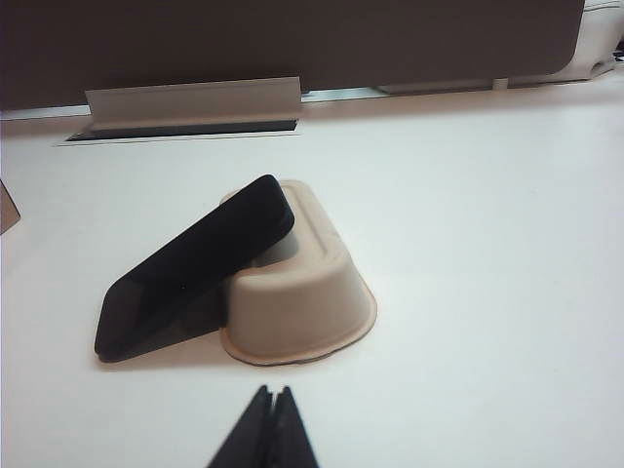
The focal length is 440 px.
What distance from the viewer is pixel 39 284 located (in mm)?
389

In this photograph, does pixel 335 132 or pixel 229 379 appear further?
pixel 335 132

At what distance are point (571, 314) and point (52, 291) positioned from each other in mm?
406

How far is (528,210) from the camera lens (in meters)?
0.423

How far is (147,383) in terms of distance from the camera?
0.936 ft

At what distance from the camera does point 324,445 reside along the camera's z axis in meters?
0.239

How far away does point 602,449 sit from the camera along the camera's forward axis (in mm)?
223

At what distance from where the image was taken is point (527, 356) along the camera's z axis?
27.8cm

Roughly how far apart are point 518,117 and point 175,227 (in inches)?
19.52

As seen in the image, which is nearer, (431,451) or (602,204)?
(431,451)

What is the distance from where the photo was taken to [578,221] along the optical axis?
399 millimetres

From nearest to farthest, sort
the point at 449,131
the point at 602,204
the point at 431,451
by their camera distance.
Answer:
1. the point at 431,451
2. the point at 602,204
3. the point at 449,131

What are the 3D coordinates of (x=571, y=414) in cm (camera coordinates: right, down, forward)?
(13.8, 9.9, 24.2)

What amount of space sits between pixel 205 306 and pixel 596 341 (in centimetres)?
26.0

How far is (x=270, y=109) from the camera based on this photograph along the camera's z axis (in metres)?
0.746

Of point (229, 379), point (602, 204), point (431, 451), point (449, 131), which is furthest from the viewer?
point (449, 131)

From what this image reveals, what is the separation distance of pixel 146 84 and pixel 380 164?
47.6cm

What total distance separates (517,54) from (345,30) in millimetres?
279

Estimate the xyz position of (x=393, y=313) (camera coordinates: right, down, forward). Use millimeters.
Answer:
(55, 58, 320)

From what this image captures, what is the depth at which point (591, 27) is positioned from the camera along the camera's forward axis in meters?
0.710

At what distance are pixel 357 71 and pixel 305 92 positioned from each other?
0.094 m

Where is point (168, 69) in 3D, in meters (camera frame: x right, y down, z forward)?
(-0.254, -0.277, 0.758)

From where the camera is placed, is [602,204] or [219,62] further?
[219,62]
